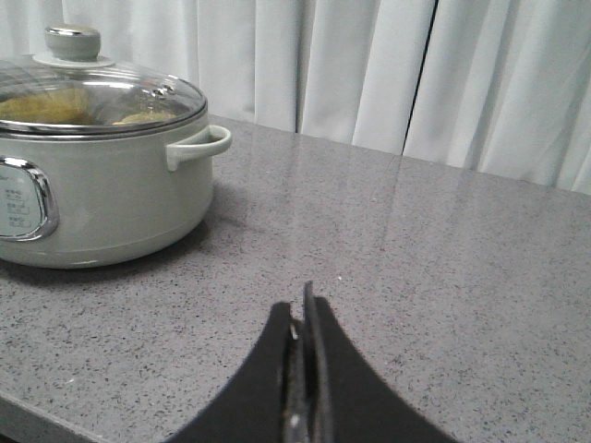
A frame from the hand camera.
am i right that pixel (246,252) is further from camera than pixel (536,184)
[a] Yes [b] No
b
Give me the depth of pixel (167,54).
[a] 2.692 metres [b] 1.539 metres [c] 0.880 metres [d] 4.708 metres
c
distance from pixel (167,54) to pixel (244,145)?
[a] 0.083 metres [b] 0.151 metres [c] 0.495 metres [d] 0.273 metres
d
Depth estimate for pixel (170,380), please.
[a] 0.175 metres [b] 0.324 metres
b
